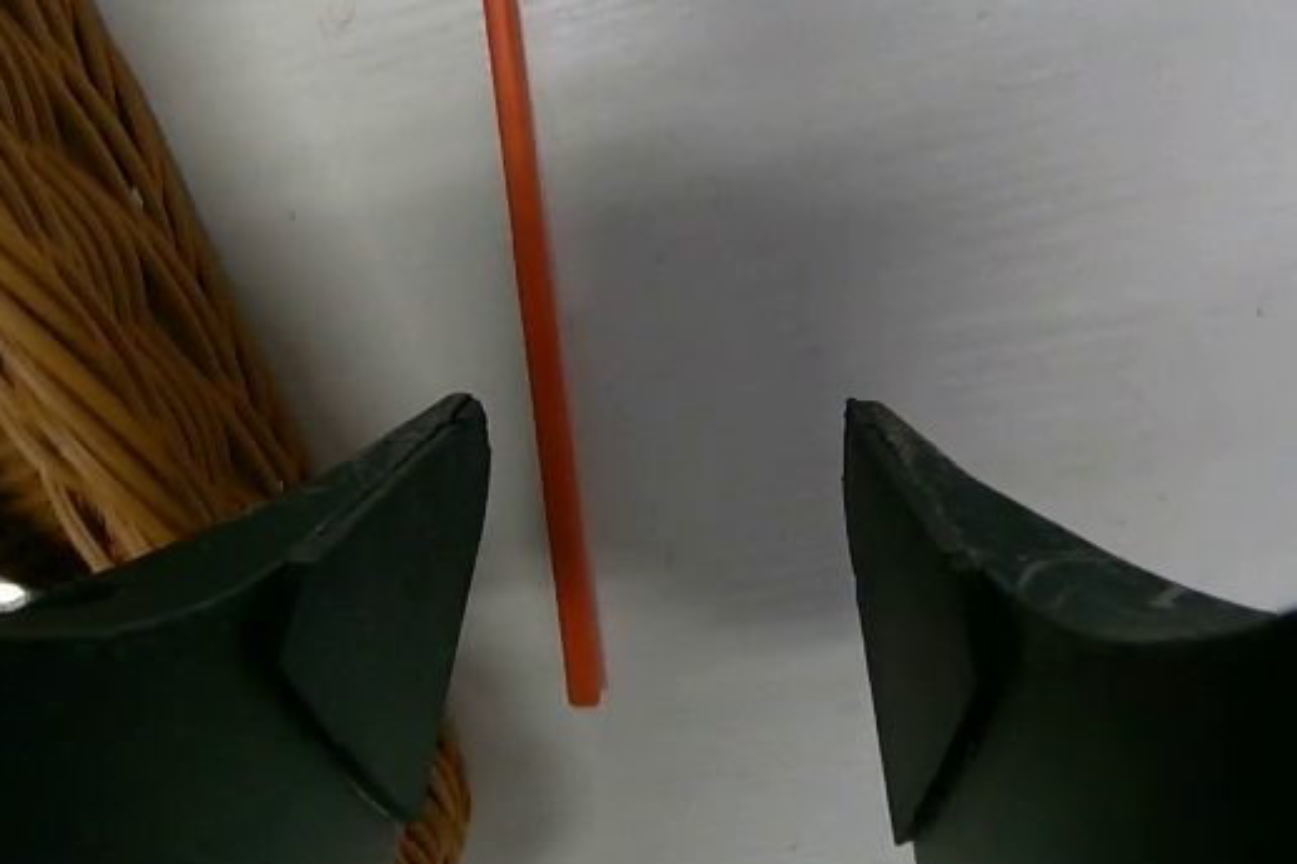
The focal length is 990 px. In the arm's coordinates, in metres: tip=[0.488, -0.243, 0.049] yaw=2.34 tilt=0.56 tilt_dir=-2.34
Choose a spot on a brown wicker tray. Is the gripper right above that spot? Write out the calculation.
Brown wicker tray: at (41, 301)
Where the gripper would land: (674, 339)
Offset right in the picture: about -0.083 m
Offset up in the picture: about 0.022 m
Picture right, in the arm's axes = (cos(yaw), sin(yaw)) = (cos(2.34), sin(2.34)) = (-0.696, 0.718)
Picture up, in the arm's axes = (-sin(yaw), cos(yaw)) = (-0.718, -0.696)
Move = offset right * picture right + offset up * picture up = -0.083 * (-0.696, 0.718) + 0.022 * (-0.718, -0.696) = (0.042, -0.075) m
Goal = tip + move = (0.488, -0.243) + (0.042, -0.075) = (0.530, -0.318) m
Distance to move = sqrt(0.042^2 + (-0.075)^2) = 0.086 m
Lined up (within 0.02 m)? 0.086 >= 0.02, so no
